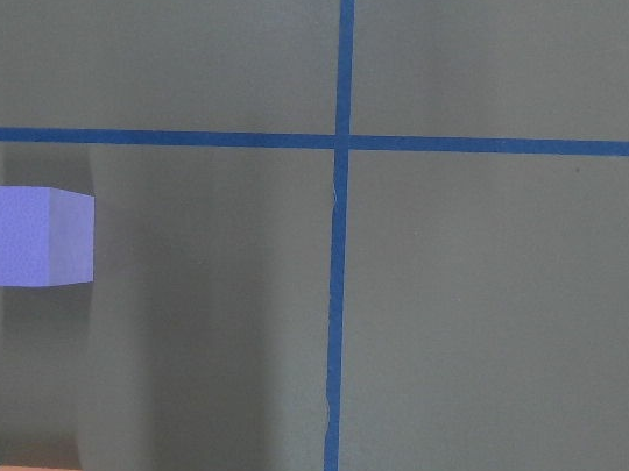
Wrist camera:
In terms of distance to the camera, between point column 249, row 447 and the purple block at pixel column 20, row 236 the larger belongs to point column 249, row 447.
Along the camera's viewing axis, point column 453, row 257 is 376 mm out.
The camera sees point column 200, row 57 at a depth of 384 mm.
Point column 403, row 42 has a depth from the camera of 378 mm.
